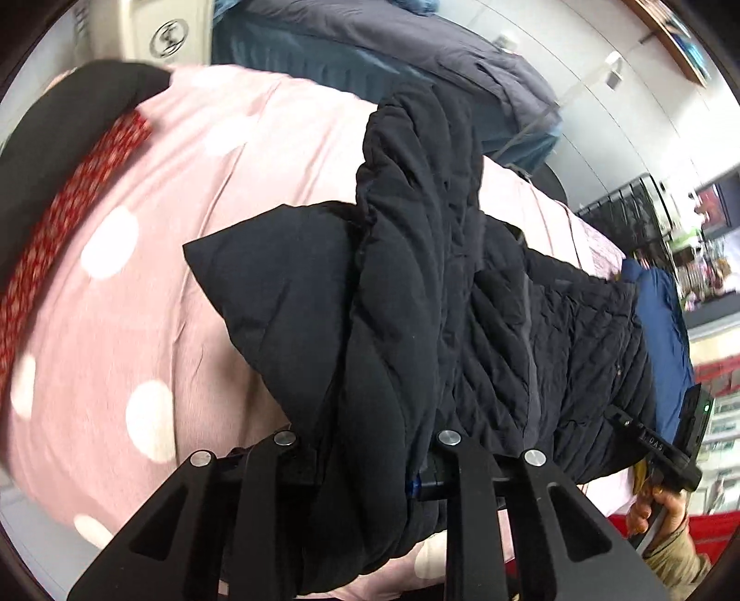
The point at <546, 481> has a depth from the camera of 5.4 cm.
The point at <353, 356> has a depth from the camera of 8.6 cm.
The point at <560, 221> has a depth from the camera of 50.9 cm.
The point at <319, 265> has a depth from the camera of 10.6 cm.
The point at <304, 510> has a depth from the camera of 6.8 cm.
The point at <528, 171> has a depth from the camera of 92.4 cm.
